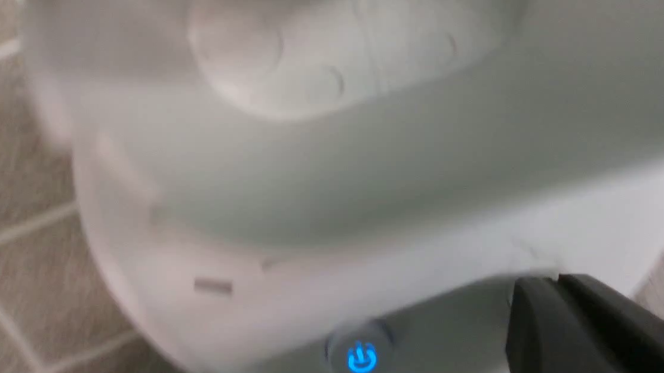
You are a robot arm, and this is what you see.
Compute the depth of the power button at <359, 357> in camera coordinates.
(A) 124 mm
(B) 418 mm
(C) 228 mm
A

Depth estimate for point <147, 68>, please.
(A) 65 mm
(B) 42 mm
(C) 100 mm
C

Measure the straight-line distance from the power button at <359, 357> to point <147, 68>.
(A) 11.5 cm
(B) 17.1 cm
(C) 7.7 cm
C

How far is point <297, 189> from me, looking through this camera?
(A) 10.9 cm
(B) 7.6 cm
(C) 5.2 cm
A

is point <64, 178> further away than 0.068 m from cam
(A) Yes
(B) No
A

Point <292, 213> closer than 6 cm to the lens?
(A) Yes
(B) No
B

